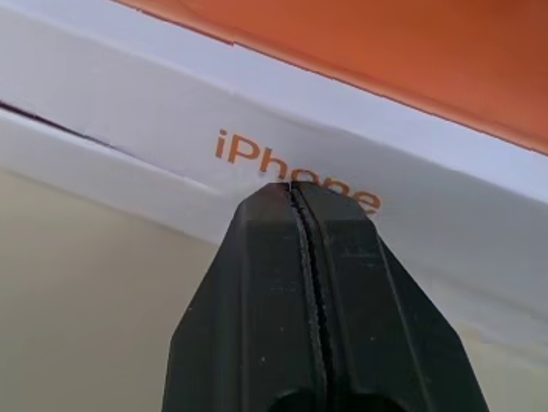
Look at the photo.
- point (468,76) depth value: 10.3 cm.
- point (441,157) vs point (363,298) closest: Point (363,298).
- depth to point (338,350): 6.2 cm.
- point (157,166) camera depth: 11.4 cm.
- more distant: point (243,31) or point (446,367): Point (243,31).
